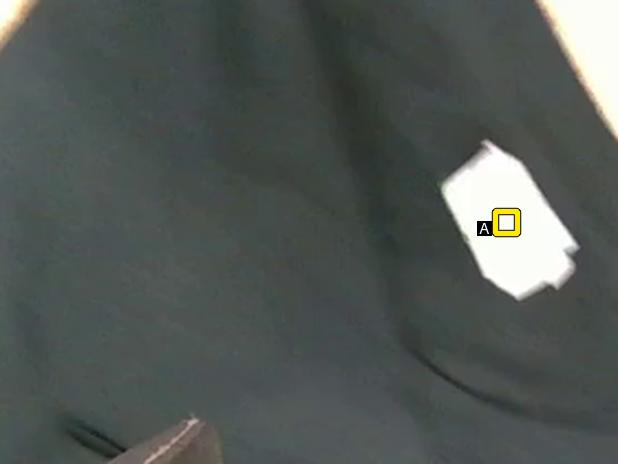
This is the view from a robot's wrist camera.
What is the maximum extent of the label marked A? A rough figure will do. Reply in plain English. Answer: In the real world, the longest dimension of the label marked A is about 4 cm.
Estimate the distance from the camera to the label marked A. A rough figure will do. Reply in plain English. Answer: The label marked A appears at a camera distance of 24 cm.
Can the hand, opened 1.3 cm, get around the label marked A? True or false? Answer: false
